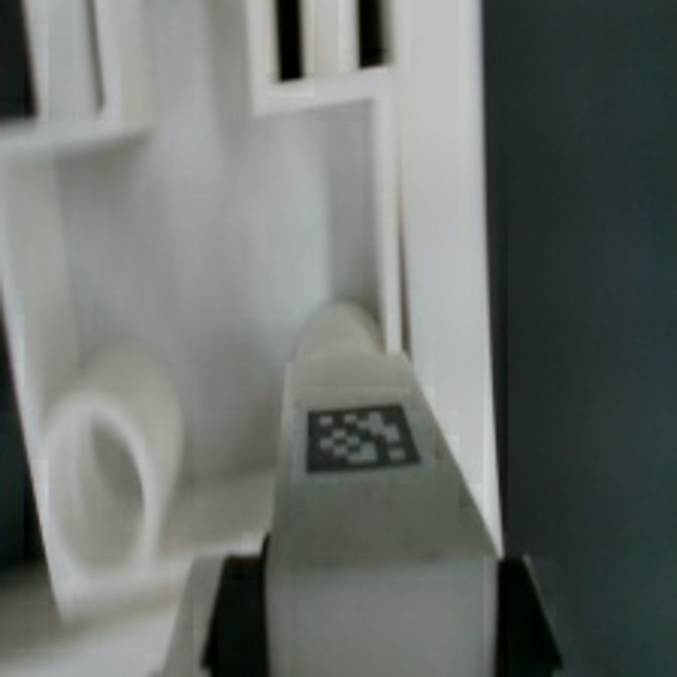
How much distance separates the camera from point (x=624, y=340)?

6 inches

Estimate the distance from the camera to point (x=336, y=204).
[A] 3 inches [B] 6 inches

[B] 6 inches

depth from camera for point (x=176, y=324)
[A] 21 inches [B] 11 inches [C] 6 inches [D] 3 inches

[C] 6 inches

Need depth of point (x=143, y=155) from the camera.
[A] 3 inches [B] 6 inches

[B] 6 inches

Point (x=143, y=155) to point (x=575, y=472), how far?
[A] 6 inches [B] 9 inches

[A] 6 inches

Calculate the distance from point (x=636, y=294) to point (x=336, y=204).
[A] 4 inches [B] 8 inches

[A] 4 inches

Estimate how far from the lens point (x=636, y=294) is.
[A] 6 inches [B] 14 inches

[A] 6 inches

